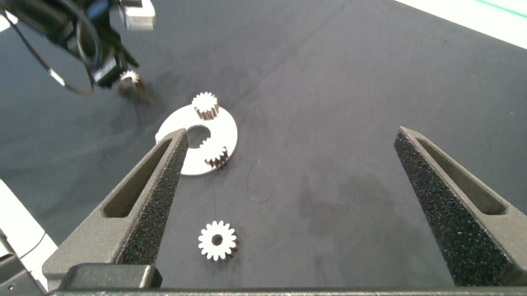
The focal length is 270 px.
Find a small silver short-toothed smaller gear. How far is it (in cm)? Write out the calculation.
Location: (206, 105)
Opposite edges: (199, 93), (214, 117)
Size in pixels = √((214 - 199)² + (117 - 93)²) = 28 px
True size ≈ 4.8 cm
Distance from the camera = focal length · true size / size in pixels = 270 · 4.8 / 28 = 46.3 cm
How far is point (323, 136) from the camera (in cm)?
45.2
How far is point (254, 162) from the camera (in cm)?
43.6
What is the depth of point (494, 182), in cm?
39.8
